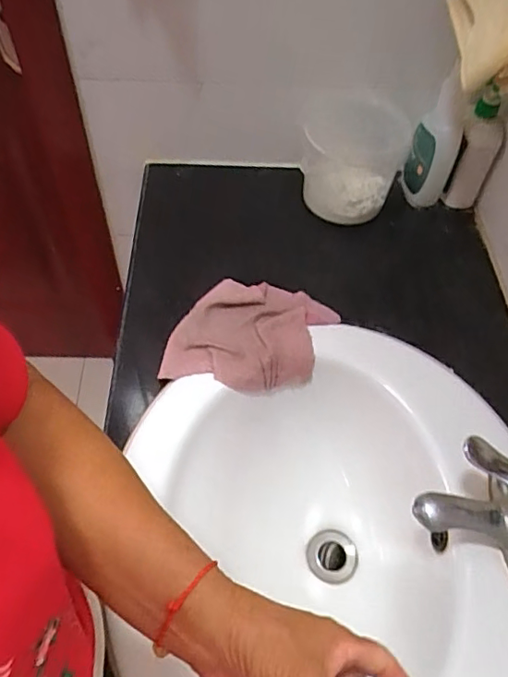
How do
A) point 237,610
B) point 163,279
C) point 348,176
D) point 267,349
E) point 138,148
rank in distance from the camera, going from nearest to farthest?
point 237,610 < point 267,349 < point 348,176 < point 138,148 < point 163,279

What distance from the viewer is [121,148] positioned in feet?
2.904

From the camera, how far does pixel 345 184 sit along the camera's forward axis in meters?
0.735

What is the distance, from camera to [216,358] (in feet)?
2.065

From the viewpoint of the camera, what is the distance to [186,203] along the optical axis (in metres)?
0.943

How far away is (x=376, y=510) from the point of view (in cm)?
64.9

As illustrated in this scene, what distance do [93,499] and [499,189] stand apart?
2.268 ft

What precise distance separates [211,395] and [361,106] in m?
0.501

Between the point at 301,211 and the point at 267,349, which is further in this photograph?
the point at 301,211

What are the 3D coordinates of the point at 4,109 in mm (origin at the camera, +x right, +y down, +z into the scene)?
(-437, -401, 933)

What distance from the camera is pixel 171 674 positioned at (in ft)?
1.517

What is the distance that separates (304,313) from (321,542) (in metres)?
0.289

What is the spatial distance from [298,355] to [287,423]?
0.300 ft

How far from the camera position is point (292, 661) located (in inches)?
11.39

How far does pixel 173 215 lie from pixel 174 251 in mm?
79

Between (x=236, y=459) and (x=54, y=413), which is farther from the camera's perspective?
(x=236, y=459)

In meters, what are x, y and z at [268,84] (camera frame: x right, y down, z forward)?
(0.023, -0.417, 0.873)

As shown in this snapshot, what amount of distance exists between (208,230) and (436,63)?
470 mm

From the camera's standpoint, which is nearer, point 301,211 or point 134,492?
point 134,492

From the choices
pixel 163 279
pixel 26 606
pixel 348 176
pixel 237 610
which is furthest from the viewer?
pixel 163 279

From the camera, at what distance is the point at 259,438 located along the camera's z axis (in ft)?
2.238

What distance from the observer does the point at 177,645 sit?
0.315 metres

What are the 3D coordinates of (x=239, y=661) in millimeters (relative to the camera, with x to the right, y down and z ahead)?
(-8, 180, 297)
